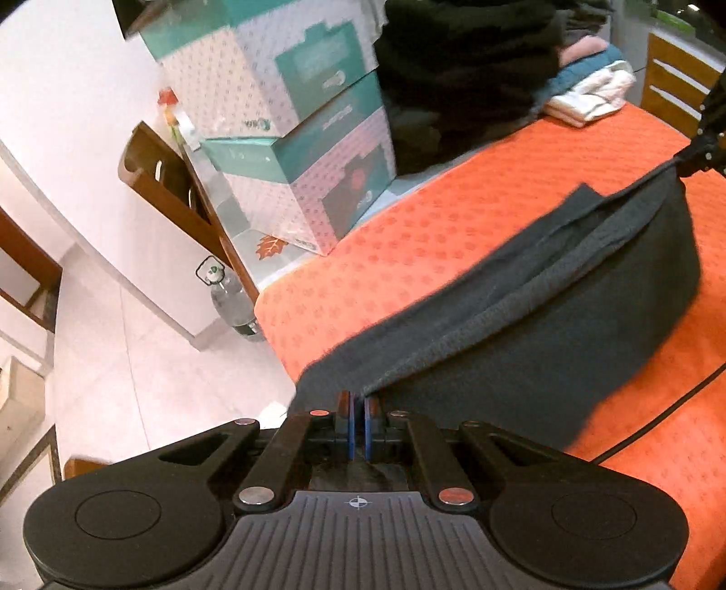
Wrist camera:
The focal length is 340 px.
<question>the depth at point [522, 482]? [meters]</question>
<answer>About 0.061 m from the camera.</answer>
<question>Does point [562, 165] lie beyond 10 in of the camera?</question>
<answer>yes</answer>
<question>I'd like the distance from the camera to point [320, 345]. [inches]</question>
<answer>It's roughly 11.9 in from the lens.</answer>
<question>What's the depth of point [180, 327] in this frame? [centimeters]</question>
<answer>It's 118.0 cm away.</answer>
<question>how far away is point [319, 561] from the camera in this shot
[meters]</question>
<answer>About 0.042 m.</answer>
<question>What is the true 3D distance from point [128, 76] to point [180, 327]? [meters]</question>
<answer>About 0.921 m, straight-line.</answer>
